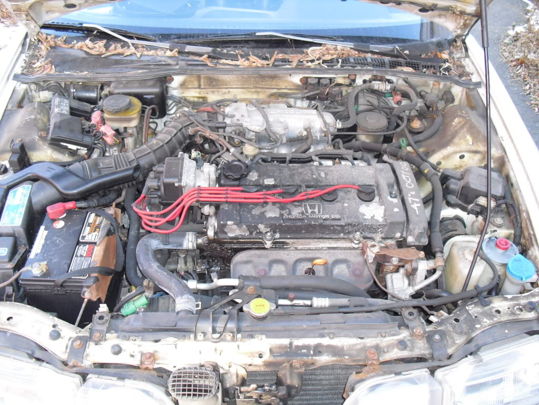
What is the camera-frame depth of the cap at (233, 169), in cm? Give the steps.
Edges: (221, 170), (248, 170)
Physical span parallel to the image plane ≈ 6.3 cm
Span in pixels = 248 - 221 = 27 px
Focal length ≈ 560 px
Distance = focal length × physical span / span in pixels = 560 × 6.3 / 27 = 130.7 cm
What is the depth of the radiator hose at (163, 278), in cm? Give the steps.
Edges: (177, 232), (177, 313)
Physical span parallel to the image plane ≈ 16.3 cm
Span in pixels = 313 - 232 = 81 px
Distance = focal length × physical span / span in pixels = 560 × 16.3 / 81 = 112.7 cm
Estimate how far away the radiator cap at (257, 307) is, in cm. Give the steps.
Edges: (242, 307), (275, 307)
Physical span parallel to the image plane ≈ 6.1 cm
Span in pixels = 275 - 242 = 33 px
Distance = focal length × physical span / span in pixels = 560 × 6.1 / 33 = 103.5 cm
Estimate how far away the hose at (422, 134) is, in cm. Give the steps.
Edges: (392, 142), (442, 119)
Physical span parallel to the image plane ≈ 15.2 cm
Span in pixels = √((442 - 392)² + (142 - 119)²) = 55 px
Distance = focal length × physical span / span in pixels = 560 × 15.2 / 55 = 154.8 cm
